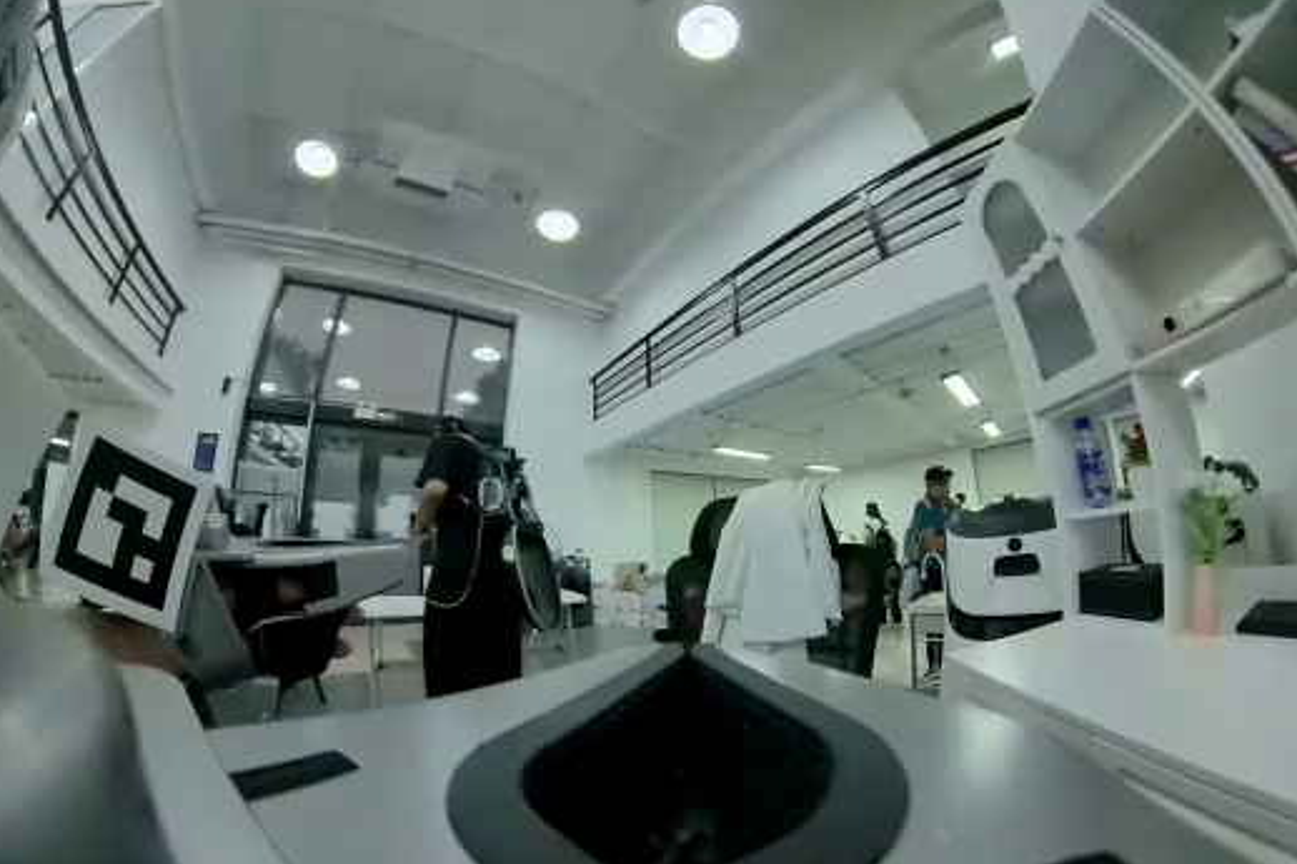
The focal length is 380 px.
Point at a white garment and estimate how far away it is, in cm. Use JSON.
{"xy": [779, 562], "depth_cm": 74.4}
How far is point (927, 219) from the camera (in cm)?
231.2
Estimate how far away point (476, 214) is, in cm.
381.7
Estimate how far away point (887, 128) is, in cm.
262.0
